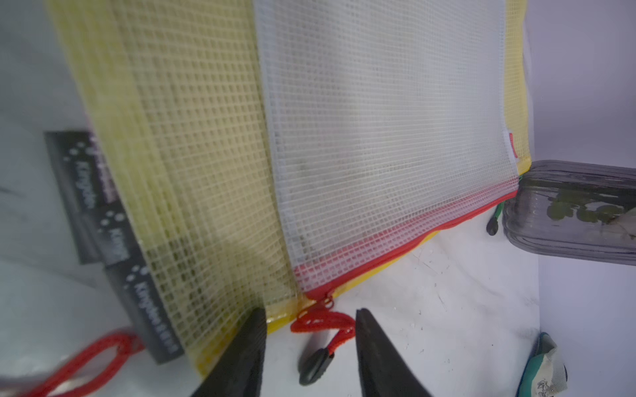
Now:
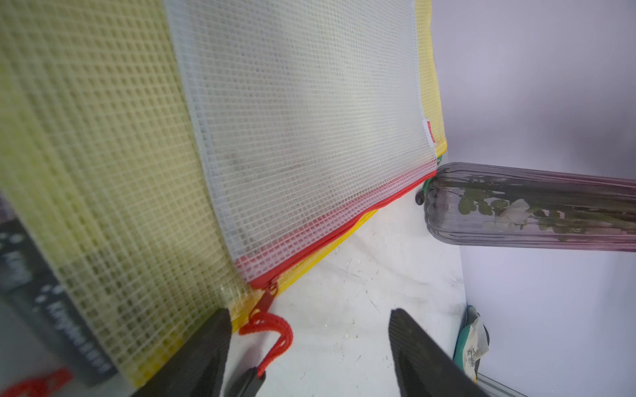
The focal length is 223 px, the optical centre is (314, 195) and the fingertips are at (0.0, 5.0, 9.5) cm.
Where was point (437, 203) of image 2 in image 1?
[519, 204]
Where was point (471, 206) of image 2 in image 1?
[566, 211]
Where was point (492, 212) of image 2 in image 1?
[597, 220]
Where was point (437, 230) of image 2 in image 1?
[516, 234]
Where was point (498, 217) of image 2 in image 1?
[606, 226]
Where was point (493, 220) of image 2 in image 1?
[598, 229]
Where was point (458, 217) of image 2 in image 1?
[546, 222]
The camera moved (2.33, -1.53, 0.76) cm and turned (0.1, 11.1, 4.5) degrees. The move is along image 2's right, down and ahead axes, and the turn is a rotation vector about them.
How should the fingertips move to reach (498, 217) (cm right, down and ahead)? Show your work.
Match in image 1: (606, 226)
Lens distortion: small
Corrected for the turn = (606, 226) rotated by (-0.1, -11.1, -4.5) degrees = (513, 203)
Disparity in x = 513 - 498 = 15 px
Pixels from centre = 513 - 314 = 199 px
Depth = (focal length * move right - pixels from centre * move ahead) / disparity = (223 * 2.33 - 199 * 0.76) / 15 = (519.59 - 151.24) / 15 = 368.35 / 15 = 24.6 cm
Right of the camera: about 20.4 cm
Down from the camera: about 2.3 cm
Offset = (right, down, depth) - fingertips = (20.4, 2.3, 24.6) - (0.0, 5.0, 9.5) = (20.4, -2.7, 15.1) cm
If I closed now, would that point be between the fingertips? no
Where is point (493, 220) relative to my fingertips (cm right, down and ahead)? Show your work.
Match in image 1: (598, 229)
Lens distortion: small
Corrected for the turn = (598, 229) rotated by (-0.1, -11.1, -4.5) degrees = (508, 206)
Disparity in x = 508 - 493 = 15 px
Pixels from centre = 508 - 314 = 194 px
Depth = (focal length * move right - pixels from centre * move ahead) / disparity = (223 * 2.33 - 194 * 0.76) / 15 = (519.59 - 147.44) / 15 = 372.15 / 15 = 24.8 cm
Right of the camera: about 19.9 cm
Down from the camera: about 2.6 cm
Offset = (right, down, depth) - fingertips = (19.9, 2.6, 24.8) - (0.0, 5.0, 9.5) = (19.9, -2.4, 15.3) cm
If I closed now, would that point be between the fingertips? no
